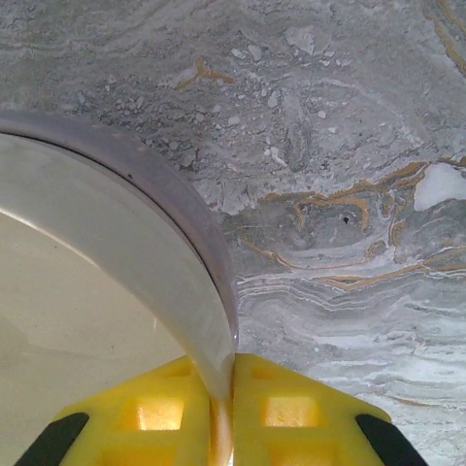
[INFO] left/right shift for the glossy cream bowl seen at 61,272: 5 cm left
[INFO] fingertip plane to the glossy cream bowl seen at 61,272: 4 cm
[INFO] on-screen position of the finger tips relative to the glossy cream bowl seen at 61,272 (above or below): below
